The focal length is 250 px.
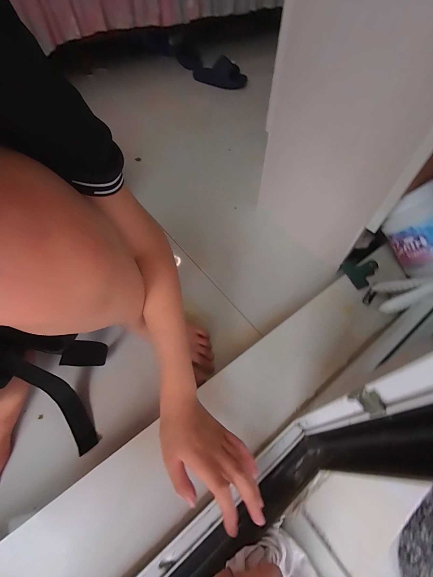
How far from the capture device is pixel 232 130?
3.056 ft

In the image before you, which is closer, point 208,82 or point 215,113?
point 215,113

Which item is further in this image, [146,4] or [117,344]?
[146,4]

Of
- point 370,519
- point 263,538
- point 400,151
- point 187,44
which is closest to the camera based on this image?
point 263,538

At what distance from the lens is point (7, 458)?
1.278ft

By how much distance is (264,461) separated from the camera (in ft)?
1.07

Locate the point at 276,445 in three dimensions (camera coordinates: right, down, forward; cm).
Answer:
(8.0, 21.0, 33.6)

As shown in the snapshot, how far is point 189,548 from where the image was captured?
280 mm

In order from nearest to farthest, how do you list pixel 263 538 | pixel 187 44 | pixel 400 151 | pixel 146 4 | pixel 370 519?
pixel 263 538
pixel 370 519
pixel 400 151
pixel 146 4
pixel 187 44

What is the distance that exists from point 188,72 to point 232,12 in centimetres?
37.3

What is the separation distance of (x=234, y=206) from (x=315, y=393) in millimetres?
527

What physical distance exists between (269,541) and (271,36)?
1855mm

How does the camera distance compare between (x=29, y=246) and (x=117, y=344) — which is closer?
(x=29, y=246)

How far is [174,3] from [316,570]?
1.78m

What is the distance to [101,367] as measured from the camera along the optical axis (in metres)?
0.49

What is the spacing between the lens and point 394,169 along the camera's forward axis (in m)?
0.49

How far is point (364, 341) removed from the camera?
43.9 centimetres

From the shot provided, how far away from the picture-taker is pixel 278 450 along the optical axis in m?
0.33

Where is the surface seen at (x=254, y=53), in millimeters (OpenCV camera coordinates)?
(206, -1268, 1360)

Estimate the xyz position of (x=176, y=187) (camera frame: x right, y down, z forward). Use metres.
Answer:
(-0.117, -0.300, 0.749)

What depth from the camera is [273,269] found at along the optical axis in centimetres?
60.9

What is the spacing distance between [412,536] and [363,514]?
91mm

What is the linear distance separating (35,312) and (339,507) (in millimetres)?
410
